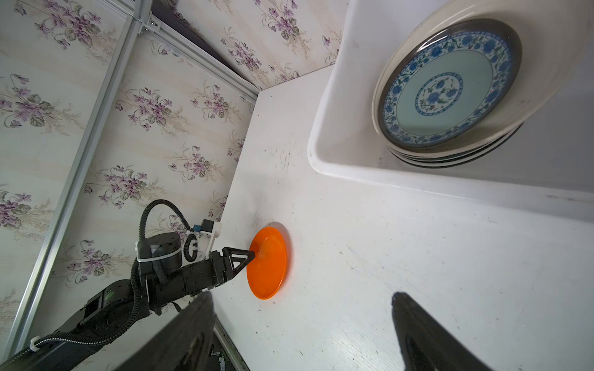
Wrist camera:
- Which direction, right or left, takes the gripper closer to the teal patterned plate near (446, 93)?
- right
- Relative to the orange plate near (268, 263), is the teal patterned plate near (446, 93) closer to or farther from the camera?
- closer
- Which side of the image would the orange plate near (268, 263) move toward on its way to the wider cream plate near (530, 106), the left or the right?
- right
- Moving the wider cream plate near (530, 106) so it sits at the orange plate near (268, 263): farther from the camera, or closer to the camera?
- farther
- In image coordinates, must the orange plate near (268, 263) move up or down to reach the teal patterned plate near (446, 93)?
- up
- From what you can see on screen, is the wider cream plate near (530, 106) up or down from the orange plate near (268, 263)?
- up
